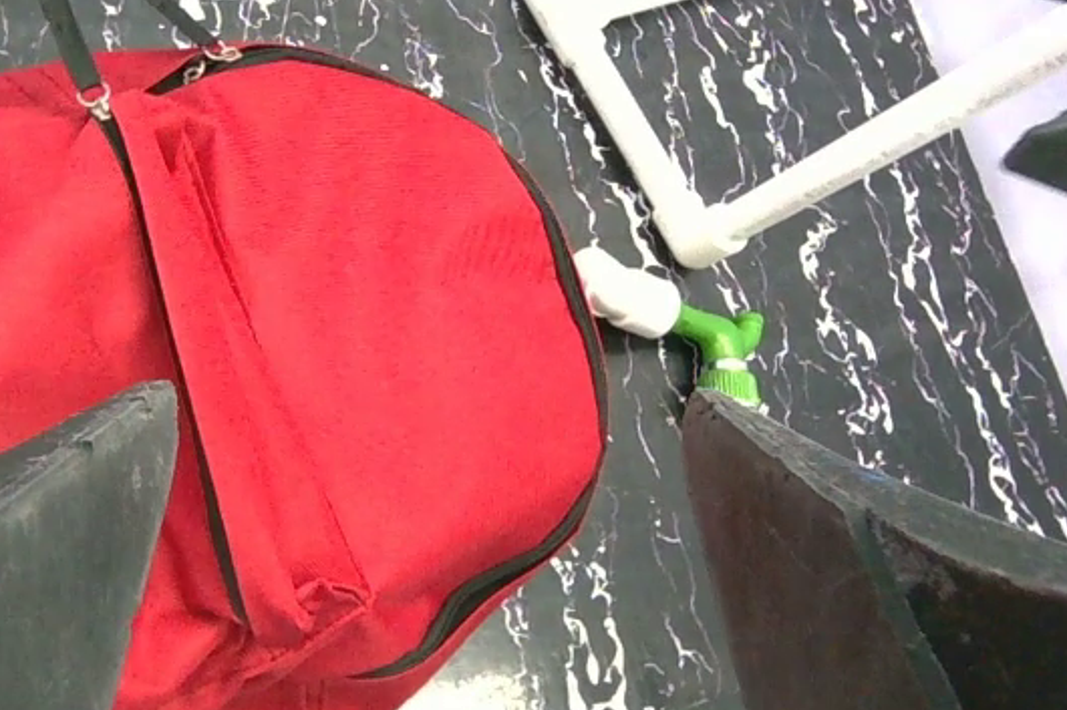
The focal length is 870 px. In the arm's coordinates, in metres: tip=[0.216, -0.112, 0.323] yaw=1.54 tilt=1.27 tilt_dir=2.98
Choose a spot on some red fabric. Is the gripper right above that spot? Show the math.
Red fabric: pixel (367, 214)
Spot straight below the gripper: (232, 520)
Error right in the image ≈ 0.060 m
Error up in the image ≈ 0.151 m
Image right, in the arm's axes = (cos(yaw), sin(yaw)) = (cos(1.54), sin(1.54)) = (0.031, 1.000)
Image up, in the arm's axes = (-sin(yaw), cos(yaw)) = (-1.000, 0.031)
Move = error right × image right + error up × image up = 0.060 × (0.031, 1.000) + 0.151 × (-1.000, 0.031) = (-0.149, 0.065) m
New position = tip + move = (0.216, -0.112) + (-0.149, 0.065) = (0.067, -0.047) m
Distance to move = √((-0.149)² + 0.065²) = 0.163 m
Lined up (within 0.02 m)? 0.163 ≥ 0.02, so no
